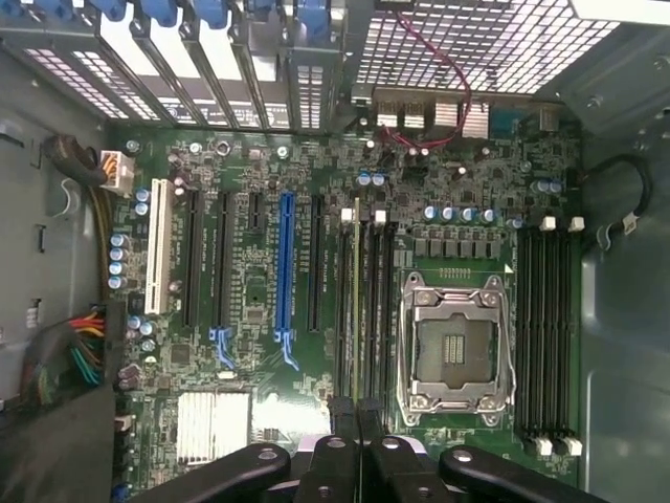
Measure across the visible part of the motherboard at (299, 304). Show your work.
Real size: about 30.8 cm
Opposite edges: (128, 307), (578, 300)
Apparent size = sqrt((578 - 128)^2 + (307 - 300)^2) = 450 px
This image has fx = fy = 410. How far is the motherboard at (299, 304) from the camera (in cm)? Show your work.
Depth = focal length * real size / apparent size = 410 * 30.8 / 450 = 28.1 cm
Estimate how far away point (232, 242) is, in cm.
27.8
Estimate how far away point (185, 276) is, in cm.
26.8
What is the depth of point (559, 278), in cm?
28.6
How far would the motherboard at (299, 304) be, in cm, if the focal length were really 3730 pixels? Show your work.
Depth = focal length * real size / apparent size = 3730 * 30.8 / 450 = 255.3 cm
